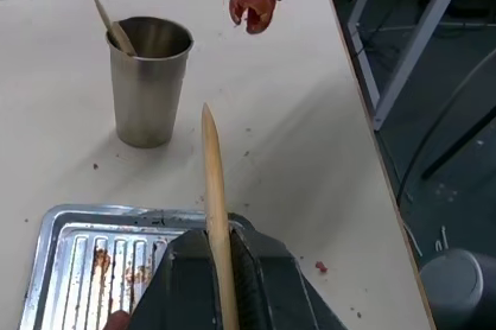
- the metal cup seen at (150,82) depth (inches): 13
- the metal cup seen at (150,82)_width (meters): 0.05
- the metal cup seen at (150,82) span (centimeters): 10
